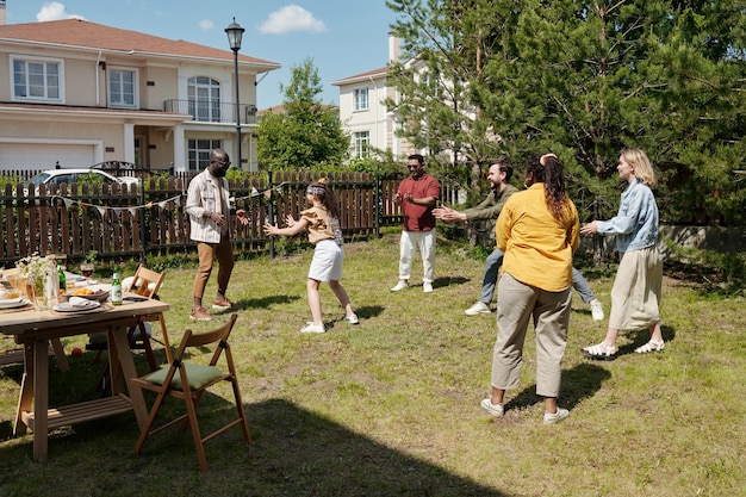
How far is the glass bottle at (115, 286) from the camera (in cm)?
521.1
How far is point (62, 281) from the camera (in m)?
5.48
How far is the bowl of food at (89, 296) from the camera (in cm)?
525.0
